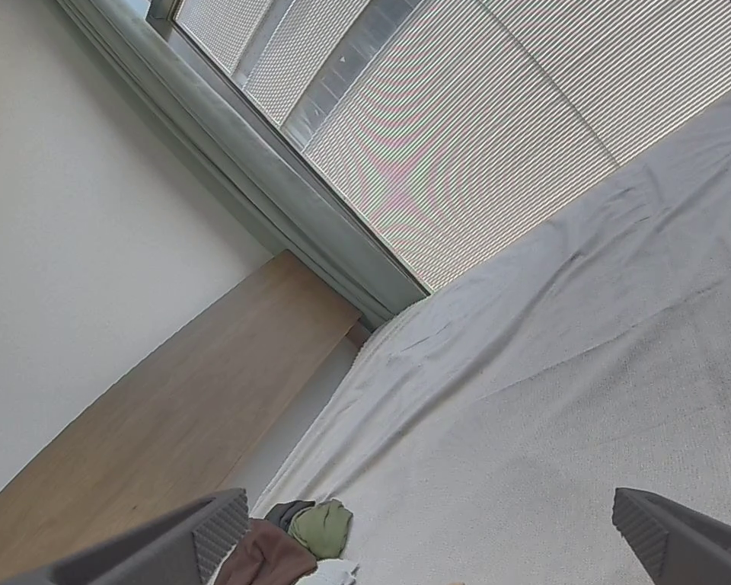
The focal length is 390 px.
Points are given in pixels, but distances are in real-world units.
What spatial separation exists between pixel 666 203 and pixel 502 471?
495mm

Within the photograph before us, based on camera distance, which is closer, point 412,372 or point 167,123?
point 412,372

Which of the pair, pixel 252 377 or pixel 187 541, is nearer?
pixel 187 541

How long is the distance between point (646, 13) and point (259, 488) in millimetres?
1635

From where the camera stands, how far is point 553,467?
0.331 m

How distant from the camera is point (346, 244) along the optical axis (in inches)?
54.21

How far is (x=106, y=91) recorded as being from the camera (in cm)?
145.4

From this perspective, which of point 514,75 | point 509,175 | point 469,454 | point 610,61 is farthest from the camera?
point 509,175

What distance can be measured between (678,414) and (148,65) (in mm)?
1812

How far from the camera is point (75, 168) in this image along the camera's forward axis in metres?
1.235

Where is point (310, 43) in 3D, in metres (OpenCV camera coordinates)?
(-0.211, -0.850, 1.232)

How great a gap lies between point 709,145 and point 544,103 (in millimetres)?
535

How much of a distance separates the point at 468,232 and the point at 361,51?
2.276 ft

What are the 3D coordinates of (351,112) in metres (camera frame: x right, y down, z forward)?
(-0.059, -0.611, 1.285)

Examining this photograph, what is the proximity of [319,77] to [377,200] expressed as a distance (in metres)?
0.480

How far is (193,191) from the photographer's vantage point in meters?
1.502

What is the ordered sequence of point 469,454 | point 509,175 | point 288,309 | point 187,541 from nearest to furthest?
point 187,541, point 469,454, point 509,175, point 288,309

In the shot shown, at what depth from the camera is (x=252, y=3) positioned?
4.110 feet

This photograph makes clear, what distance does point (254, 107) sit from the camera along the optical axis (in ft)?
4.799

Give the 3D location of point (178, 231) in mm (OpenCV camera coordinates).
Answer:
(-682, -219, 1383)

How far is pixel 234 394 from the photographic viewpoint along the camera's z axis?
1125mm

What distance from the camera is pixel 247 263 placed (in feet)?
4.896

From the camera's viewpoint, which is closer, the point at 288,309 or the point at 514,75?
the point at 514,75
